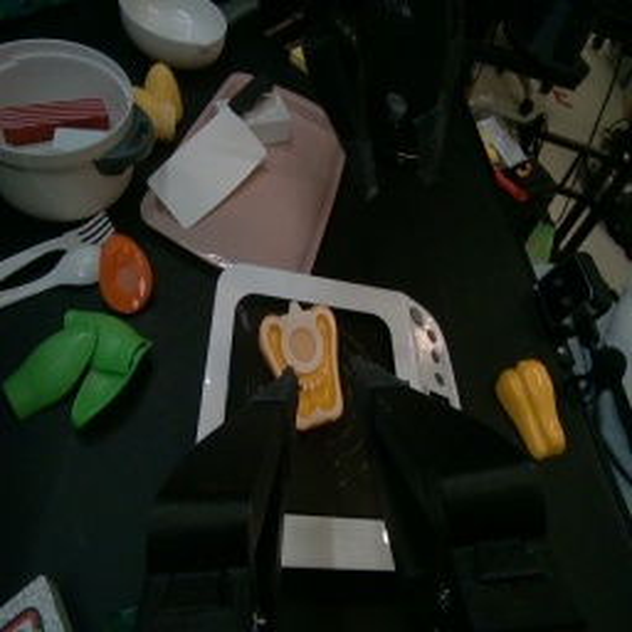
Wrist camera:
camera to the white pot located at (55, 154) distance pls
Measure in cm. 24.9 centimetres.
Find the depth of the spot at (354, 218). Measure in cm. 37.2 centimetres.
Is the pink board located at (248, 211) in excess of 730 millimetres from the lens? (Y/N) N.
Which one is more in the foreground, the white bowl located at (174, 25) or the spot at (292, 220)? The spot at (292, 220).
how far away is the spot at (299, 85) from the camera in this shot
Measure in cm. 45.7 centimetres.
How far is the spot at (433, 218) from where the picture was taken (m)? 0.400 metres.
